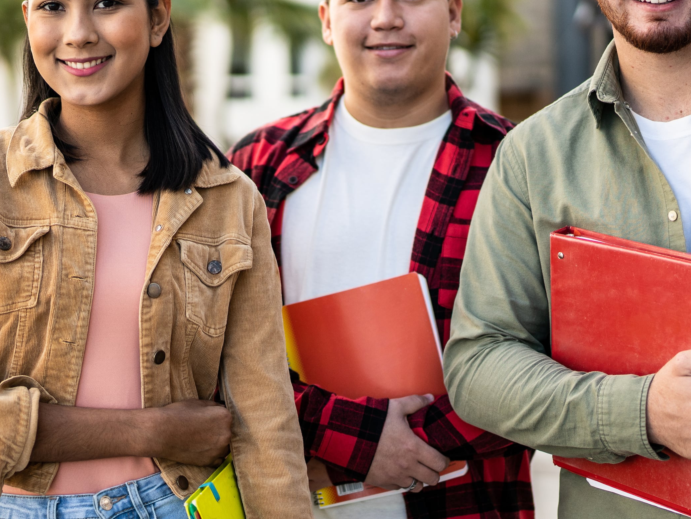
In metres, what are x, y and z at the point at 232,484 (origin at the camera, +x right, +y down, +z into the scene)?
(-0.17, 0.34, 1.94)

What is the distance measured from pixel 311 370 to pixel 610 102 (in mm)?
719

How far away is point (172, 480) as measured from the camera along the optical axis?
75.1 inches

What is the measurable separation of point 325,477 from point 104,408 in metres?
0.53

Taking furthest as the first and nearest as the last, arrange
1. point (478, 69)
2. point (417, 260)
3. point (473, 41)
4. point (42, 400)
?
point (478, 69) → point (473, 41) → point (417, 260) → point (42, 400)

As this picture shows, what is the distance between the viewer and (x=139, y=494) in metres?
1.89

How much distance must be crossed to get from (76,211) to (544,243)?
745 mm

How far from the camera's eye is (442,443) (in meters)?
2.26

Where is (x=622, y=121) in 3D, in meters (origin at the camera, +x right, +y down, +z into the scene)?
(0.43, -0.22, 2.06)

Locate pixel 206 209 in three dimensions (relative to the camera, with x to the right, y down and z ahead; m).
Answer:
(-0.22, -0.08, 1.99)

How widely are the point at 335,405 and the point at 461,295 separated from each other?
30 cm

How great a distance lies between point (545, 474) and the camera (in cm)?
598

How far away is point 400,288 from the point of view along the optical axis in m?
2.22

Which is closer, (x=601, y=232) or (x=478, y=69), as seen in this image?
(x=601, y=232)

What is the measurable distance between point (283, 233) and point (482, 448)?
0.54 m

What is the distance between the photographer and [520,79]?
31.5 meters

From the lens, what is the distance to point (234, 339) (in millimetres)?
2012

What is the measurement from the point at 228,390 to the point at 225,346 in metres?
0.07

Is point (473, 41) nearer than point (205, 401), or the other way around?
point (205, 401)

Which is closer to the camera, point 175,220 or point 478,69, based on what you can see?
point 175,220

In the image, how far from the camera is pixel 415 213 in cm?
239

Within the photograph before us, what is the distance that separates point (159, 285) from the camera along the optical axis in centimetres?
191

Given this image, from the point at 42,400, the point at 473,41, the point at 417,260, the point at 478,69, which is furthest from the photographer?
the point at 478,69
